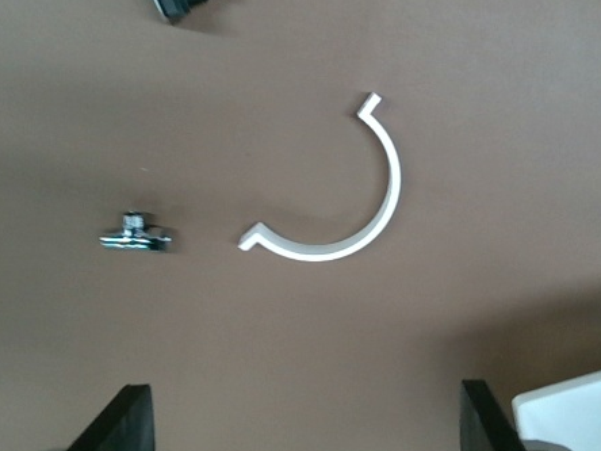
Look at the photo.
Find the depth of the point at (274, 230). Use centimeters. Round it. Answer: About 53 cm
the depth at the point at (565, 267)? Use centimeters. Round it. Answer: About 53 cm
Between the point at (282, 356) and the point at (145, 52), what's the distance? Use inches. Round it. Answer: About 13 in
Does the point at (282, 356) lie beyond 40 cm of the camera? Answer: Yes
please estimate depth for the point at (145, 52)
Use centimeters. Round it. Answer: About 48 cm
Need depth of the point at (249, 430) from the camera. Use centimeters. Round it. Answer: About 60 cm
